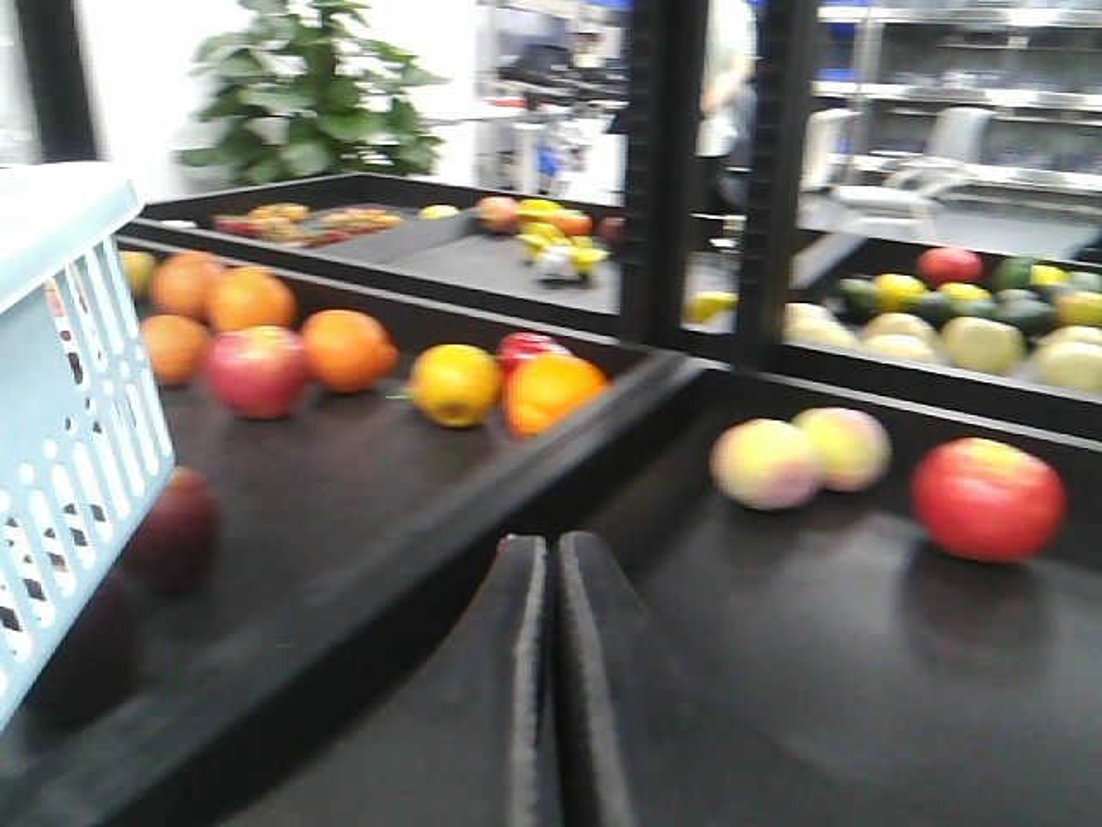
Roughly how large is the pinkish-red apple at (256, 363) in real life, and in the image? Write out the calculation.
Actual size ≈ 9.0 cm
Edges: (256, 328), (256, 417)
Size in the image = 417 − 328 = 89 px
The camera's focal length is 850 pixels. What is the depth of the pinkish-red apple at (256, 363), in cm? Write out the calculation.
Distance from the camera = focal length × actual size / size in the image = 850 × 9.0 / 89 = 86.0 cm
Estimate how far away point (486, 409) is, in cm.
85.5
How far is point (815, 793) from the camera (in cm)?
6.3
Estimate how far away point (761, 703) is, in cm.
51.2
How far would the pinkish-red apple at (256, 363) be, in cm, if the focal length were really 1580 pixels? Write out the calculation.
Distance from the camera = focal length × actual size / size in the image = 1580 × 9.0 / 89 = 159.8 cm
